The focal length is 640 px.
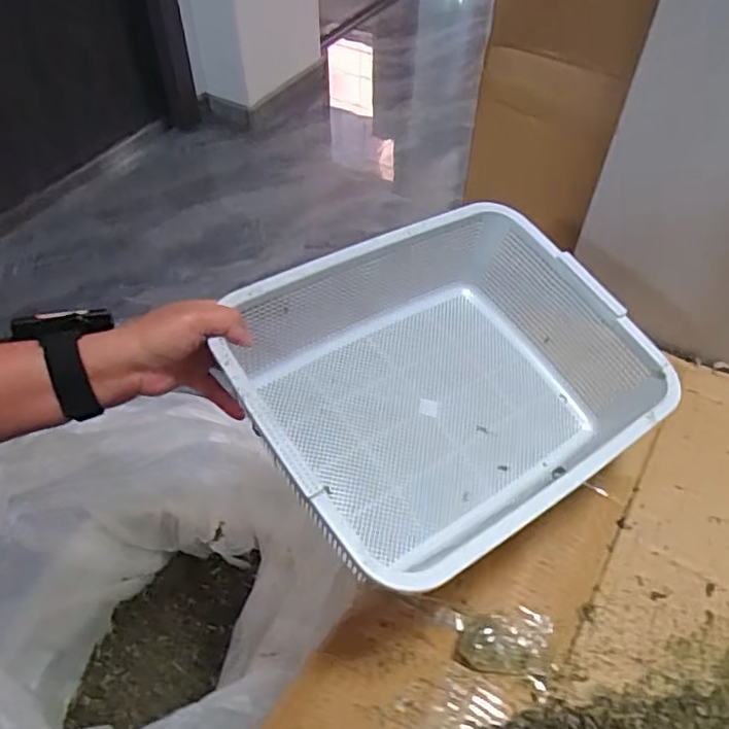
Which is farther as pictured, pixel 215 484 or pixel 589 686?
pixel 215 484

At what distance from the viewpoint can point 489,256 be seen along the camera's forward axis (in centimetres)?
65.5

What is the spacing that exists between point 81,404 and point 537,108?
1.855 ft

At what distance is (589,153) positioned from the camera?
27.42 inches

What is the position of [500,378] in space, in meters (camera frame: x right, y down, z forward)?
(0.136, 0.014, 0.634)

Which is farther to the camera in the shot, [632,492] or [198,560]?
[198,560]

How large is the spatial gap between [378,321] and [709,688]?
0.423 metres

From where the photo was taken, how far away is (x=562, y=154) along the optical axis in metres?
0.715

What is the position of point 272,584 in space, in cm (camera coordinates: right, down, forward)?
(-12.3, 29.4, 85.2)

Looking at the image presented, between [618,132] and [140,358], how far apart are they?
1.749 feet

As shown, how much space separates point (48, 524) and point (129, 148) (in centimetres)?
174.2

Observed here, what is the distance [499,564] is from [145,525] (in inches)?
26.73

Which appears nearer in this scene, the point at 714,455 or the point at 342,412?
the point at 342,412

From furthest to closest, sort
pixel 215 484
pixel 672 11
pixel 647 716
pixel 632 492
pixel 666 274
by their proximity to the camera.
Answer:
pixel 215 484 → pixel 666 274 → pixel 632 492 → pixel 672 11 → pixel 647 716

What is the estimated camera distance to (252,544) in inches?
38.95

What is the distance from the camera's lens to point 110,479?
901 mm

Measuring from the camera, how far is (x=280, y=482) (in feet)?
3.013

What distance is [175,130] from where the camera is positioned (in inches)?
93.74

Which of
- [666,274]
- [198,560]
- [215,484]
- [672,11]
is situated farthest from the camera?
[198,560]

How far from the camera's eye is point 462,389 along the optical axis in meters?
0.613

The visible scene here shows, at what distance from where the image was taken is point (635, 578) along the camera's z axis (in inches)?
22.69

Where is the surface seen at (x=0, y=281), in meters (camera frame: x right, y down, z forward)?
(-1.035, -0.236, 1.810)

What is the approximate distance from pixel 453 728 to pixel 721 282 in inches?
20.71
